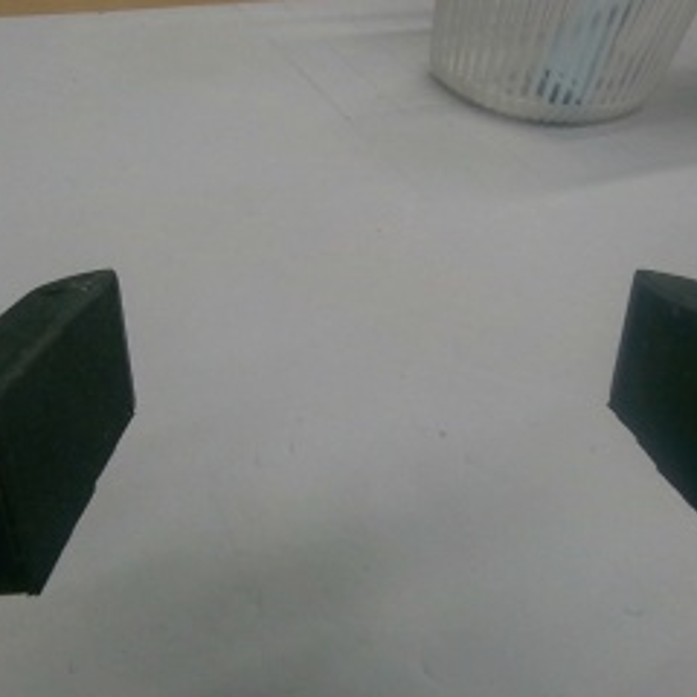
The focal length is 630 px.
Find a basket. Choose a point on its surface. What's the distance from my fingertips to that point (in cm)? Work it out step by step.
Where the fingertips would meet: at (371, 321), depth ≈ 10.8 cm
Basket: at (561, 56), depth ≈ 28.6 cm
Forward = object depth − fingertip depth = 28.6 − 10.8 = 17.8 cm
Right of the fingertips ≈ 9.5 cm
Down from the fingertips ≈ -12.9 cm
Straight-line distance = √(forward² + right² + down²) = √(17.8² + 9.5² + (-12.9)²) = 23.9 cm
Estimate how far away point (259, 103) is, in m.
0.297
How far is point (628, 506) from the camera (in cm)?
16.6
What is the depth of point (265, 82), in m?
0.312
